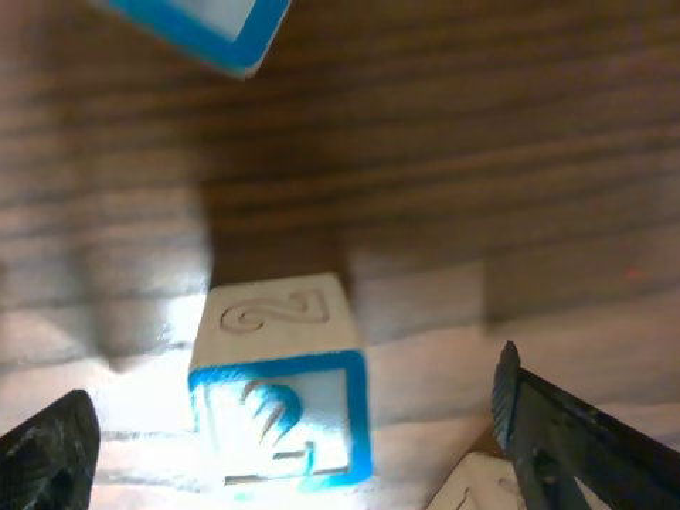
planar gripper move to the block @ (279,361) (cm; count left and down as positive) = 0.1, -2.4
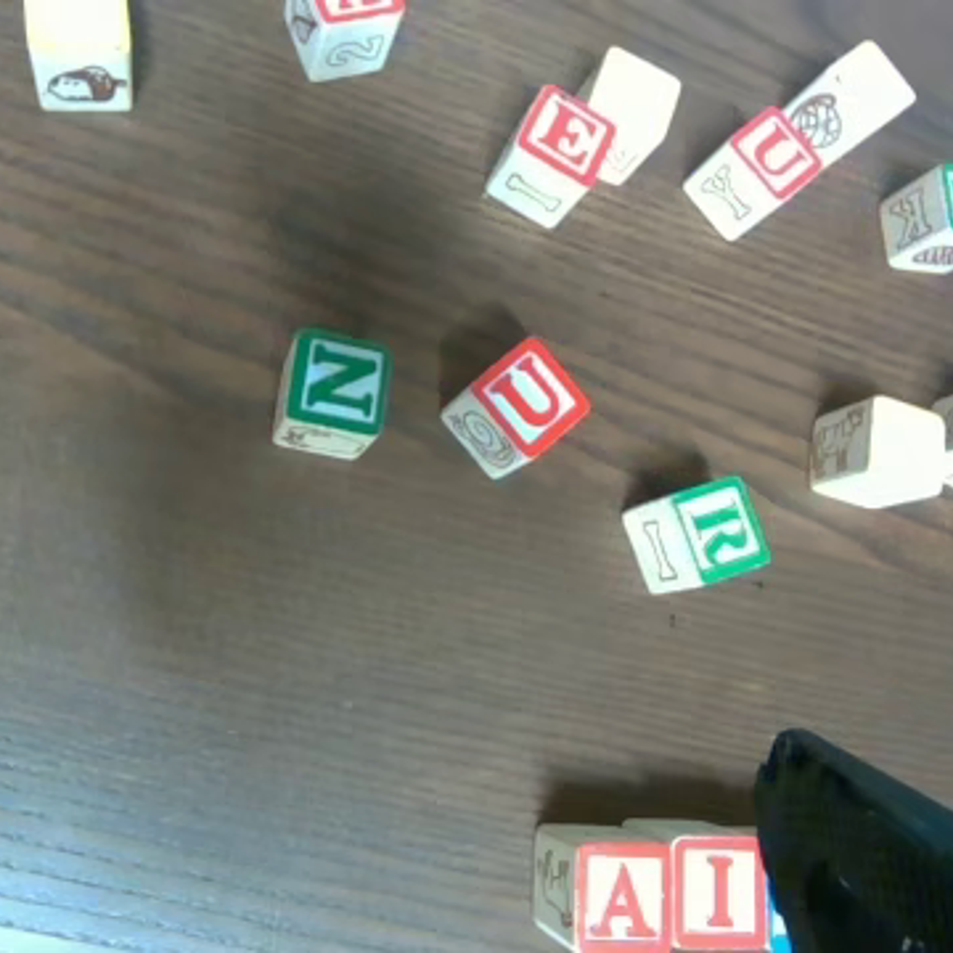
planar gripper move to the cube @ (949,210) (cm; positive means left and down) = -22.4, -2.1
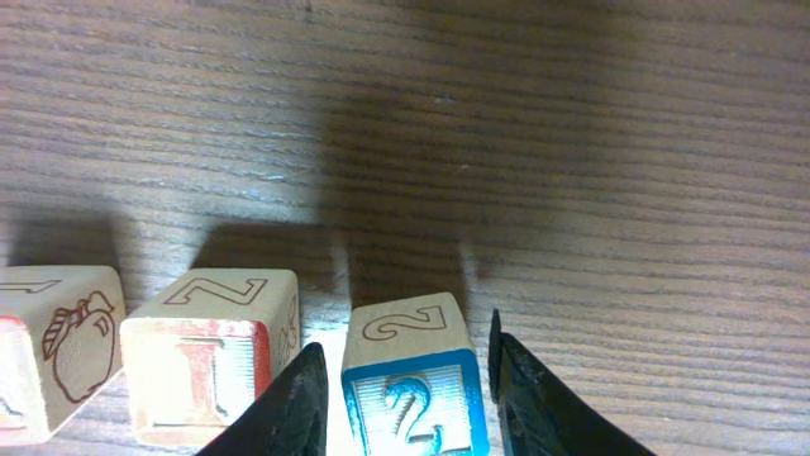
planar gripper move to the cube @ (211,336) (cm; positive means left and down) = 3.8, -1.6
